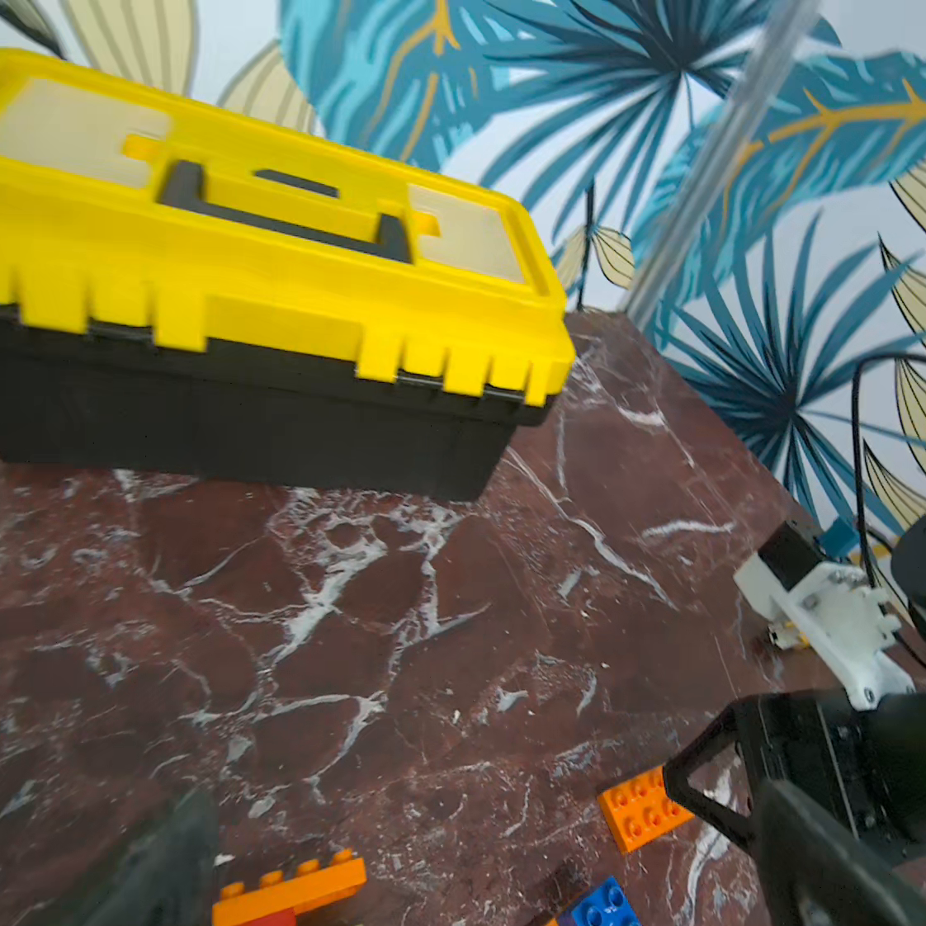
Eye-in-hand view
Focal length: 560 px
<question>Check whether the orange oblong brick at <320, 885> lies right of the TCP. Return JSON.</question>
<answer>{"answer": false}</answer>
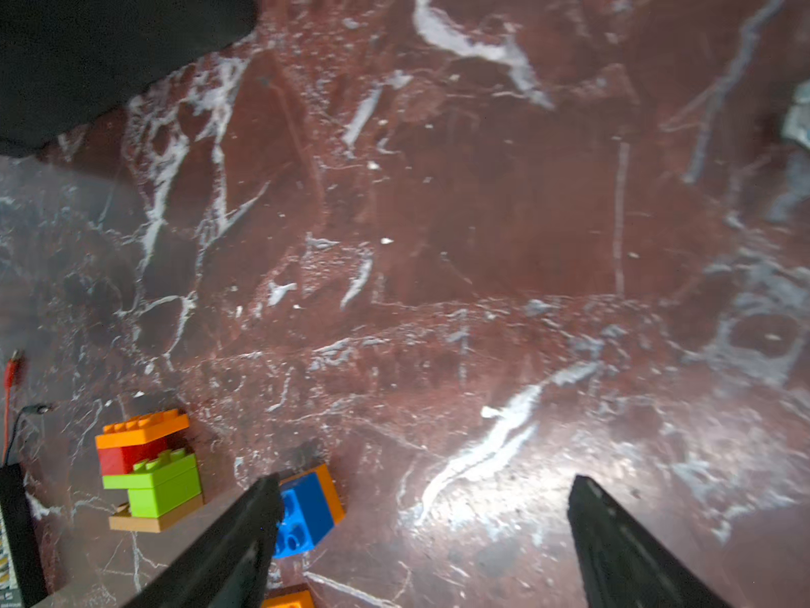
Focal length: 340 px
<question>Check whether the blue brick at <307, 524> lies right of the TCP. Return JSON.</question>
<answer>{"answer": false}</answer>
